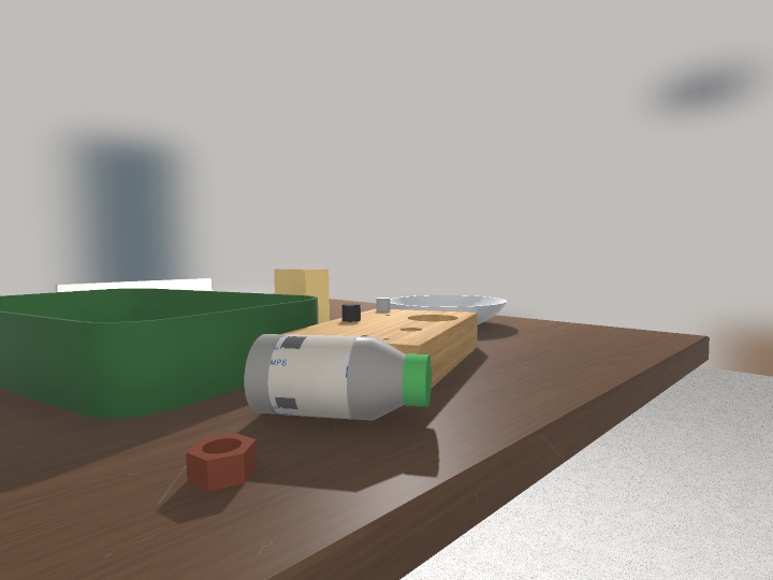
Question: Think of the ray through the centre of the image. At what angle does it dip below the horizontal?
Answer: 4°

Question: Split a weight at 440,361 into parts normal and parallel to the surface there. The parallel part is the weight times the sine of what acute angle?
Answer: 90°

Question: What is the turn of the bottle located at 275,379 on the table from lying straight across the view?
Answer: 12°

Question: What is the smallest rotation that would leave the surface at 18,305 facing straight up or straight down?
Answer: 90°

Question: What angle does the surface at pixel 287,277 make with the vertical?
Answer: 0°

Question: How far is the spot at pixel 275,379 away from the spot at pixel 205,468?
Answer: 2.9 in

